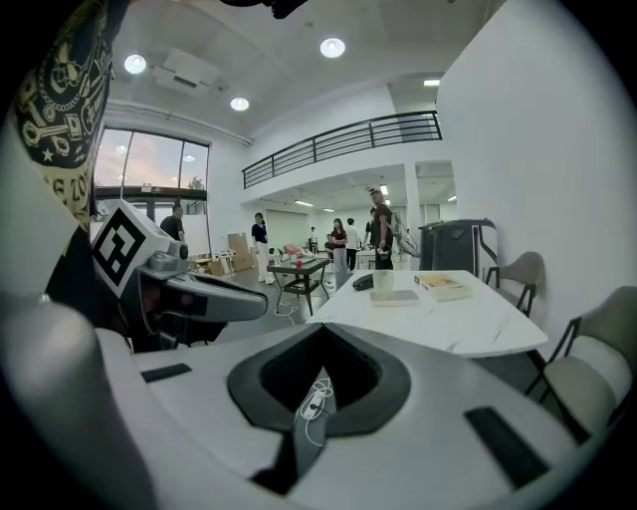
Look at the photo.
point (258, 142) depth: 460.2 cm.
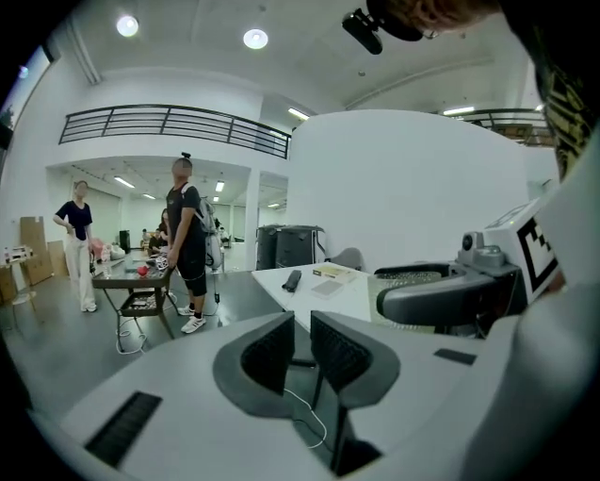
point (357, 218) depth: 193.6 cm.
